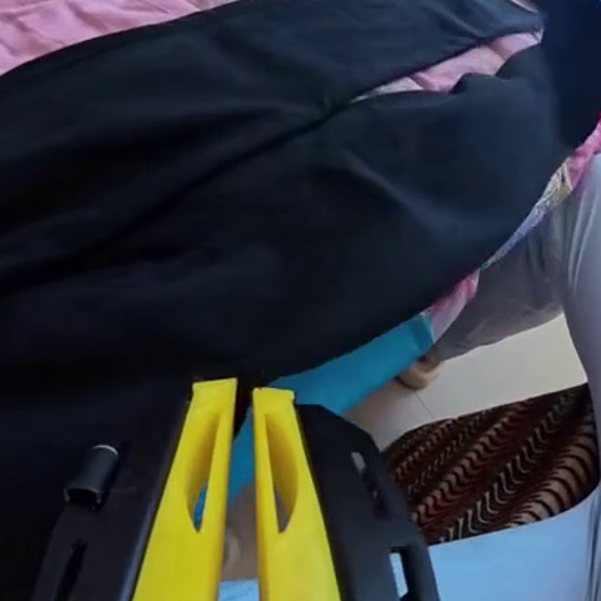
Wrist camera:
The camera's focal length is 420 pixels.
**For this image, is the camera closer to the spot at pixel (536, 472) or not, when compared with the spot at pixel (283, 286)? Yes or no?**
No

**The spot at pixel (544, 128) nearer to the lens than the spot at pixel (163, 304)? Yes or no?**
No

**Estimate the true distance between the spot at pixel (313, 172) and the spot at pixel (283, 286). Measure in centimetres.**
Measured point to point, the spot at pixel (313, 172) and the spot at pixel (283, 286) are 9.1 centimeters apart.

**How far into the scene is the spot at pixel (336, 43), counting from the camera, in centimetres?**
As far as I can tell, the spot at pixel (336, 43) is 38.3 centimeters from the camera.

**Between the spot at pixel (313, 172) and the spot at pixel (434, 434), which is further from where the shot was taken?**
Measured from the camera, the farther of the spot at pixel (434, 434) and the spot at pixel (313, 172) is the spot at pixel (434, 434).

